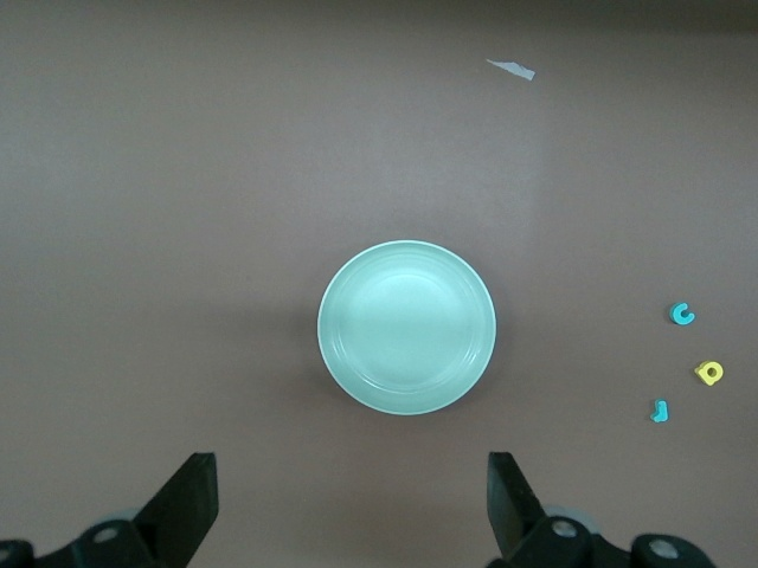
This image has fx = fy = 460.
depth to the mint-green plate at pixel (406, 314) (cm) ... 53.0
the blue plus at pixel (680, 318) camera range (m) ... 0.526
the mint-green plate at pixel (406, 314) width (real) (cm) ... 19.7
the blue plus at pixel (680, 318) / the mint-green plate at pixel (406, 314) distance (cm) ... 31.6
